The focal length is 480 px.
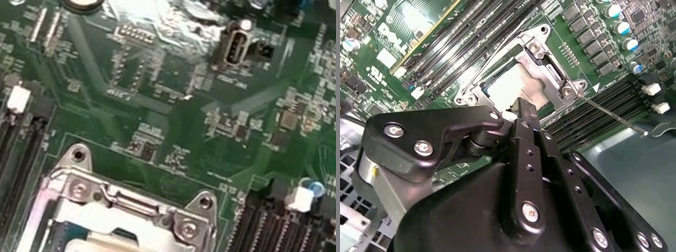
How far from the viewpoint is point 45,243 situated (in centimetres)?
18.3

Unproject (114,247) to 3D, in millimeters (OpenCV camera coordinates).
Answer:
(-21, 48, 186)

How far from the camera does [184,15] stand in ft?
0.661

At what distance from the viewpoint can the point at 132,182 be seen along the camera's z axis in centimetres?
19.5

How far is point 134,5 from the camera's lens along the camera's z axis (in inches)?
7.74

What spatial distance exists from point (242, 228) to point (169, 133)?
4.9cm

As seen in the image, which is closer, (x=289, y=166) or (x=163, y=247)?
(x=163, y=247)

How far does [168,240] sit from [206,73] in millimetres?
70

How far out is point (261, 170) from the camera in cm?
20.8

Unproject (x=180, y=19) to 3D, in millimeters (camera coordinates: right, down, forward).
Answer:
(4, -44, 201)

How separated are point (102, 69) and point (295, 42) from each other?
0.273 feet

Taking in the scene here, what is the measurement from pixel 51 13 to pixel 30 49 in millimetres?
17

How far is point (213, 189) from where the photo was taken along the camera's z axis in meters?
0.203

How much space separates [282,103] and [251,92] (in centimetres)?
1.4

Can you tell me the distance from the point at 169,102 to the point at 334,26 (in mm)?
79

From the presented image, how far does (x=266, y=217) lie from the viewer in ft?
0.665

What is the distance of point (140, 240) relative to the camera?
0.617 ft

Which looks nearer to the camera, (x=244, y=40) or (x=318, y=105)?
(x=244, y=40)

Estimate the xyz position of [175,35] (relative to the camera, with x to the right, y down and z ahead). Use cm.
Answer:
(0.3, -3.8, 20.0)

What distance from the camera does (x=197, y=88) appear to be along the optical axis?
20.2 centimetres

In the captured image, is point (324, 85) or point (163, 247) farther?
point (324, 85)
